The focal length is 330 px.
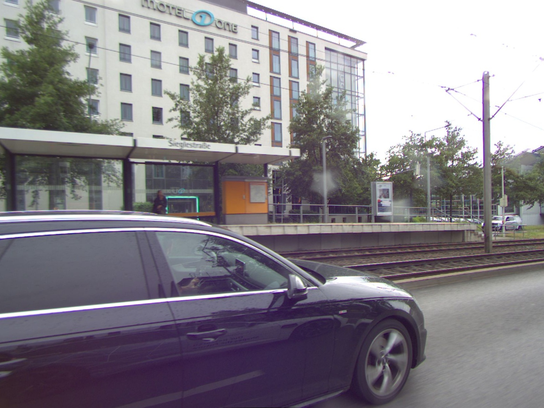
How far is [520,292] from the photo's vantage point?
6256 mm

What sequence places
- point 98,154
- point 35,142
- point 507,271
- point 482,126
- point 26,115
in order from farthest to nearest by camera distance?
1. point 26,115
2. point 482,126
3. point 98,154
4. point 35,142
5. point 507,271

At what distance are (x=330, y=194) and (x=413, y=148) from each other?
1006 centimetres

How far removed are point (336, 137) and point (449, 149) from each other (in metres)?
18.5

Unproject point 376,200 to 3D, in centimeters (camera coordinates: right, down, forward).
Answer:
(593, -16, 1921)

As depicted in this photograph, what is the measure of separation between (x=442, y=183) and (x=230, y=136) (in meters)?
25.2

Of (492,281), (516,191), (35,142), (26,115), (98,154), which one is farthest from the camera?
(516,191)

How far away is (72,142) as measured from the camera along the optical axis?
10.00m

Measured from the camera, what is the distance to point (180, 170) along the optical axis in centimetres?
3409

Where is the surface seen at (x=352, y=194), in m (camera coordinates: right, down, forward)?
(9.43, -1.03, 39.37)

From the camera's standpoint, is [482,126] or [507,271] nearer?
[507,271]

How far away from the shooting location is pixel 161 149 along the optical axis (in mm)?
11633

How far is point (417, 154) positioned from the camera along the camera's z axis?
116 feet

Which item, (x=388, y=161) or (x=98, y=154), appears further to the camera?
(x=388, y=161)

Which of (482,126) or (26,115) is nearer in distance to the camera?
(482,126)

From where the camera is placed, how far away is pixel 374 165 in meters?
37.3

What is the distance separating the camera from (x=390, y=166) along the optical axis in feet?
120

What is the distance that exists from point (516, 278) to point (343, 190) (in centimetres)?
3022

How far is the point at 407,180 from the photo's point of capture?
118 feet

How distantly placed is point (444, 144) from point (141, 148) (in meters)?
38.9

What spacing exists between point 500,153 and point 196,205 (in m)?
42.6

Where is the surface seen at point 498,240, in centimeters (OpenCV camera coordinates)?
(1312, 203, 1969)

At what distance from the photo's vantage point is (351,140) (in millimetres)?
29496
